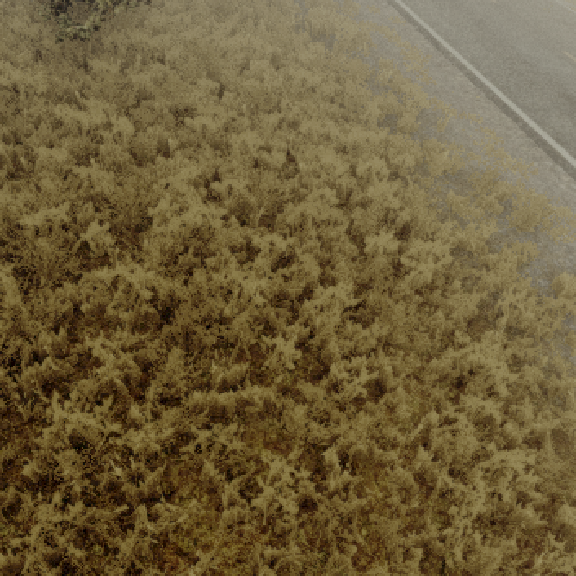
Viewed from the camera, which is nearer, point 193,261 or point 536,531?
point 536,531

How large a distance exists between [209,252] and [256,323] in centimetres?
162

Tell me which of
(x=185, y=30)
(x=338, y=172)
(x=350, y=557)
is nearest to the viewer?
(x=350, y=557)

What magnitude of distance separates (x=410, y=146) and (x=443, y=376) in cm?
436

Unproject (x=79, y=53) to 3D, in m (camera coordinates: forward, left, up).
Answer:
(9.74, 3.83, 4.36)

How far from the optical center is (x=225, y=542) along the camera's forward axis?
4847 millimetres

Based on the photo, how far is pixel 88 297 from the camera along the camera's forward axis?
20.8ft

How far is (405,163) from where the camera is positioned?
347 inches

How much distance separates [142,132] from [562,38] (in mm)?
13095

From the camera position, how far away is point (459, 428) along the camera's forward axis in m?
5.41

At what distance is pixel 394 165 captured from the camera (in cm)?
884

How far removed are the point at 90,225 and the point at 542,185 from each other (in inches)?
306

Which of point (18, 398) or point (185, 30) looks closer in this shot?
point (18, 398)

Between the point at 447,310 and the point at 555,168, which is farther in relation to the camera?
the point at 555,168

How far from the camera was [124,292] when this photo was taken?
20.3 feet

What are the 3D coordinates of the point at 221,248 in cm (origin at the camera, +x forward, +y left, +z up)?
(697, 86, 53)

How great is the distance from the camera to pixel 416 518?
17.0ft

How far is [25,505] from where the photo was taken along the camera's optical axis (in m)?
4.72

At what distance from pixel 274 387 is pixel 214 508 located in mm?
1307

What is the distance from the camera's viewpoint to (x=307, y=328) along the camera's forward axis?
6.14 metres

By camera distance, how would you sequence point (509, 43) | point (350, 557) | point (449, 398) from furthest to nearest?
point (509, 43) → point (449, 398) → point (350, 557)

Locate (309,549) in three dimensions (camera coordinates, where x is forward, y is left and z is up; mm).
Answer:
(4892, -212, -2369)

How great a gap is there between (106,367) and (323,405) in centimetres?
229
